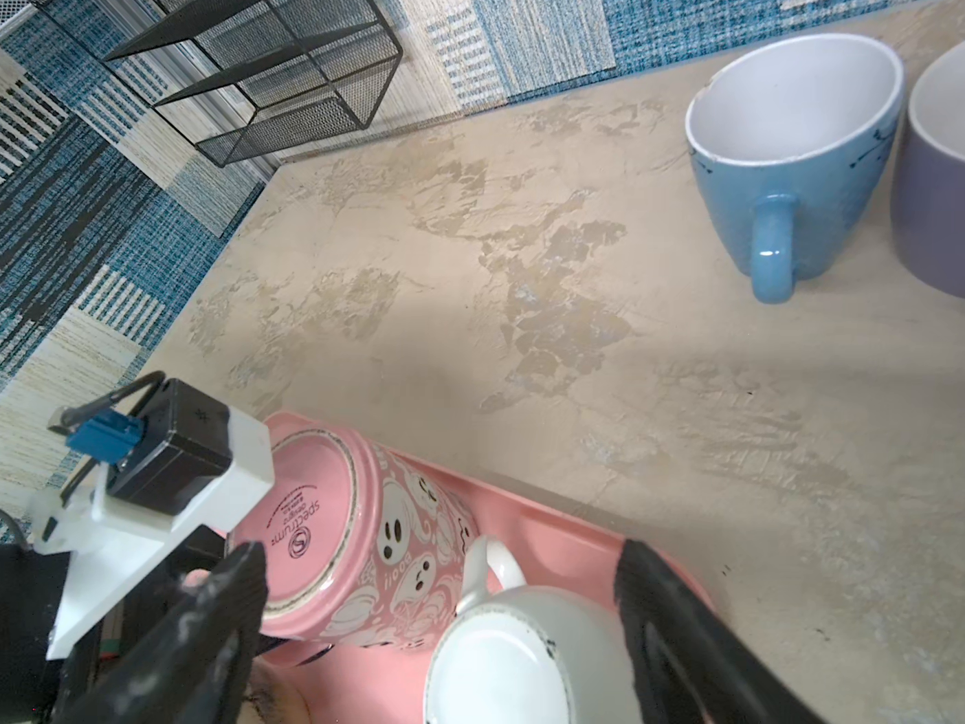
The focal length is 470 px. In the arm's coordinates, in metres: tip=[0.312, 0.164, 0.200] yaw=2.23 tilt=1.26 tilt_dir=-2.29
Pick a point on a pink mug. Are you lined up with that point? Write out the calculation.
Pink mug: at (364, 533)
Where the gripper would land if it went straight down: (570, 641)
Gap right in the image ≈ -0.076 m
Gap up in the image ≈ 0.040 m
Image right, in the arm's axes = (cos(yaw), sin(yaw)) = (cos(2.23), sin(2.23)) = (-0.612, 0.790)
Image up, in the arm's axes = (-sin(yaw), cos(yaw)) = (-0.790, -0.612)
Move = gap right × image right + gap up × image up = -0.076 × (-0.612, 0.790) + 0.040 × (-0.790, -0.612) = (0.015, -0.085) m
New position = tip + move = (0.312, 0.164) + (0.015, -0.085) = (0.327, 0.079) m
Distance to move = √(0.015² + (-0.085)²) = 0.086 m
Lined up (within 0.02 m)? 0.086 ≥ 0.02, so no
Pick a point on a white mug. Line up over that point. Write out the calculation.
White mug: at (529, 659)
Where the gripper would land if it went straight down: (570, 641)
Gap right in the image ≈ -0.012 m
Gap up in the image ≈ -0.004 m
Image right, in the arm's axes = (cos(yaw), sin(yaw)) = (cos(2.23), sin(2.23)) = (-0.612, 0.790)
Image up, in the arm's axes = (-sin(yaw), cos(yaw)) = (-0.790, -0.612)
Move = gap right × image right + gap up × image up = -0.012 × (-0.612, 0.790) + (-0.004) × (-0.790, -0.612) = (0.011, -0.007) m
New position = tip + move = (0.312, 0.164) + (0.011, -0.007) = (0.323, 0.157) m
Distance to move = √(0.011² + (-0.007)²) = 0.013 m
Lined up to begin with (within 0.02 m)? 0.013 < 0.02, so yes
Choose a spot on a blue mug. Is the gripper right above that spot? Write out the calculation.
Blue mug: at (790, 123)
Where the gripper would land if it went straight down: (570, 641)
Gap right in the image ≈ 0.157 m
Gap up in the image ≈ 0.211 m
Image right, in the arm's axes = (cos(yaw), sin(yaw)) = (cos(2.23), sin(2.23)) = (-0.612, 0.790)
Image up, in the arm's axes = (-sin(yaw), cos(yaw)) = (-0.790, -0.612)
Move = gap right × image right + gap up × image up = 0.157 × (-0.612, 0.790) + 0.211 × (-0.790, -0.612) = (-0.263, -0.005) m
New position = tip + move = (0.312, 0.164) + (-0.263, -0.005) = (0.049, 0.159) m
Distance to move = √((-0.263)² + (-0.005)²) = 0.263 m
Lined up (within 0.02 m)? 0.263 ≥ 0.02, so no
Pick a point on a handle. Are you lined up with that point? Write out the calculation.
Handle: at (777, 206)
Where the gripper would land if it went straight down: (570, 641)
Gap right in the image ≈ 0.121 m
Gap up in the image ≈ 0.144 m
Image right, in the arm's axes = (cos(yaw), sin(yaw)) = (cos(2.23), sin(2.23)) = (-0.612, 0.790)
Image up, in the arm's axes = (-sin(yaw), cos(yaw)) = (-0.790, -0.612)
Move = gap right × image right + gap up × image up = 0.121 × (-0.612, 0.790) + 0.144 × (-0.790, -0.612) = (-0.188, 0.007) m
New position = tip + move = (0.312, 0.164) + (-0.188, 0.007) = (0.124, 0.171) m
Distance to move = √((-0.188)² + 0.007²) = 0.188 m
Lined up (within 0.02 m)? 0.188 ≥ 0.02, so no
